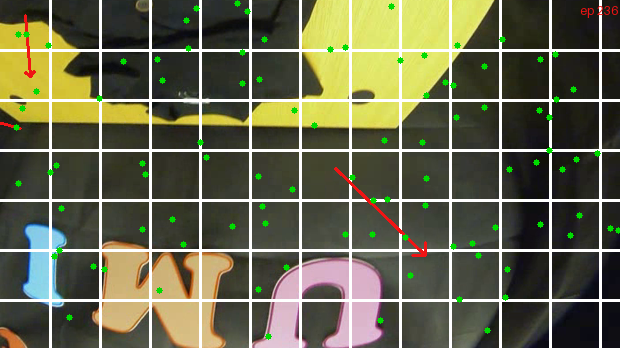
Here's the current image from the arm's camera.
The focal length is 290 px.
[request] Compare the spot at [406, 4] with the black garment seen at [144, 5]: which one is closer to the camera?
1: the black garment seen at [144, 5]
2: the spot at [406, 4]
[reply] 1
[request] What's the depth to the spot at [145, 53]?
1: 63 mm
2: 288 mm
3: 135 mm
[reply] 2
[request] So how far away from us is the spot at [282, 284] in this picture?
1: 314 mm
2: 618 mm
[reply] 2
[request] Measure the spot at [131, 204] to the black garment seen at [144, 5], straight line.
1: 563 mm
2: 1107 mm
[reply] 1
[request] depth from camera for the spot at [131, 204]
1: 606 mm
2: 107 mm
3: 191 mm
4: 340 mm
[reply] 1
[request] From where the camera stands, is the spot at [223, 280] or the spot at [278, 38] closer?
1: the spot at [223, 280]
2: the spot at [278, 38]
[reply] 2
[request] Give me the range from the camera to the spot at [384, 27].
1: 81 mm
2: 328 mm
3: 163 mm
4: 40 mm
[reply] 2
